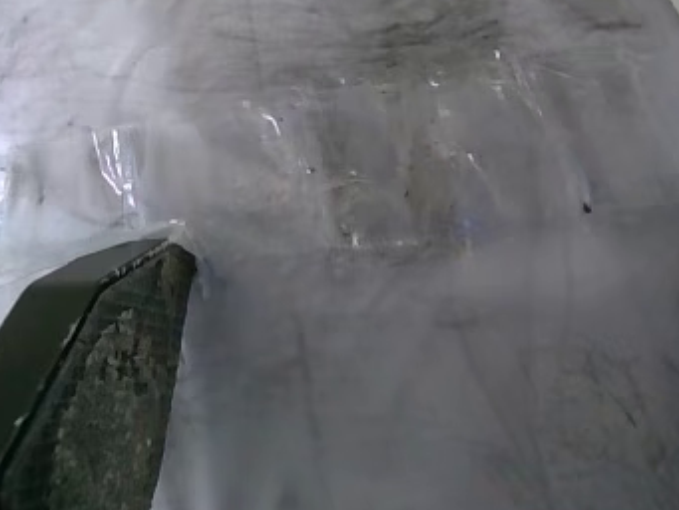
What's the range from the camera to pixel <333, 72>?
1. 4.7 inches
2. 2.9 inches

1

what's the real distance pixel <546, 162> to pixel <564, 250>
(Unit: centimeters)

1.4 centimeters

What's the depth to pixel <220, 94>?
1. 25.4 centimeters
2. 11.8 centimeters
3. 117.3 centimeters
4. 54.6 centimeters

2

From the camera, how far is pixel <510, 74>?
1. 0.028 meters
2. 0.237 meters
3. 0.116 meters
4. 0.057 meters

3

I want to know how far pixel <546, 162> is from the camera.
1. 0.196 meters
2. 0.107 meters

2

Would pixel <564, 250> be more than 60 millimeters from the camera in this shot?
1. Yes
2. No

1

